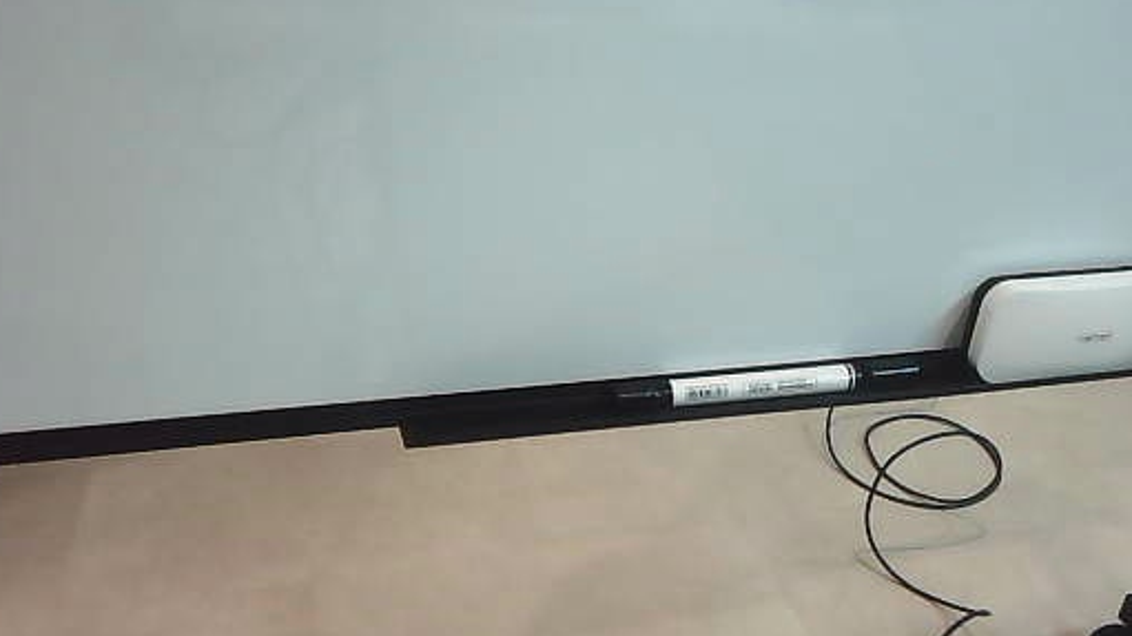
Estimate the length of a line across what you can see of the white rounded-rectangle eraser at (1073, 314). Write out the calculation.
Actual span: about 6.2 cm
Opposite edges: (1070, 271), (1079, 375)
Span in pixels = sqrt((1079 - 1070)^2 + (375 - 271)^2) = 104 px
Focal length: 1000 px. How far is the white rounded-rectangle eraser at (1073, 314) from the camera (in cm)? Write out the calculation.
Depth = focal length * actual span / span in pixels = 1000 * 6.2 / 104 = 59.6 cm
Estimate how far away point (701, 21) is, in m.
0.440
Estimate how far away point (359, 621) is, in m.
1.281
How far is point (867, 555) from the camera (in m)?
1.457
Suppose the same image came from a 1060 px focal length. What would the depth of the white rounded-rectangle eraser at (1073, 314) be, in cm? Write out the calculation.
Depth = focal length * actual span / span in pixels = 1060 * 6.2 / 104 = 63.2 cm
